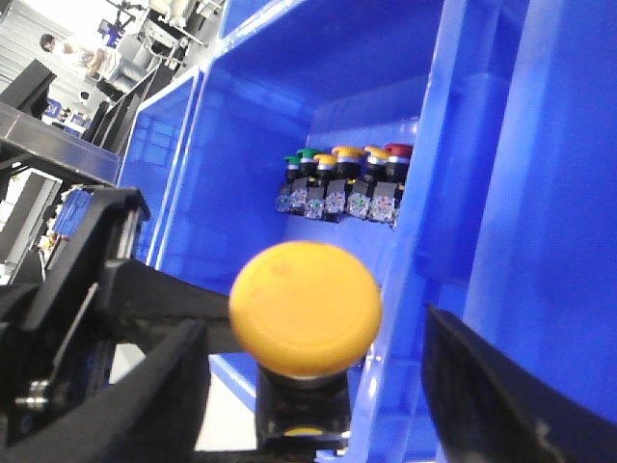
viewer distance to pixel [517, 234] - 184 millimetres
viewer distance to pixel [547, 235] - 192 millimetres
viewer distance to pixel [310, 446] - 121 millimetres
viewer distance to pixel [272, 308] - 100 millimetres
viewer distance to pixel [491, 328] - 181 millimetres
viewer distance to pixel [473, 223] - 238 millimetres
